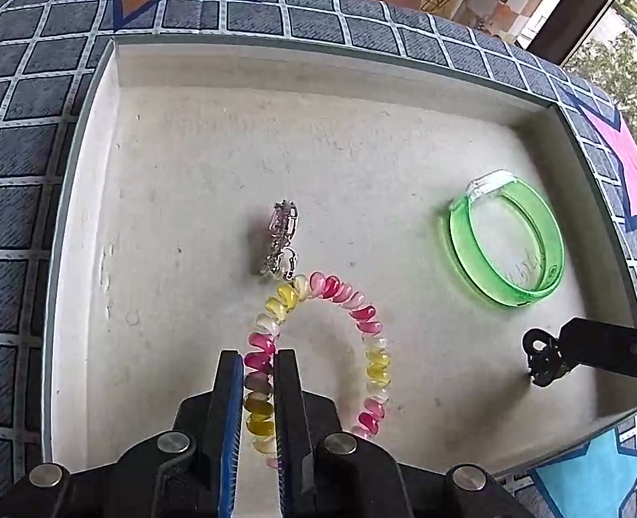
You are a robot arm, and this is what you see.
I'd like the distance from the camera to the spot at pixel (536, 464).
About 138 mm

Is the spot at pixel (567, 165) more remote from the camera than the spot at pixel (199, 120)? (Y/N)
Y

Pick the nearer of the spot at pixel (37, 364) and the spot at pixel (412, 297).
The spot at pixel (37, 364)

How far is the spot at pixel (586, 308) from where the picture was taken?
About 219 mm

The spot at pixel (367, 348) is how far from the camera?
About 158 mm

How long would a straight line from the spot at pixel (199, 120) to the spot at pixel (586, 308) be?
About 251 mm

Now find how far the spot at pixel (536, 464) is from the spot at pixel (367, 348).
About 90 mm

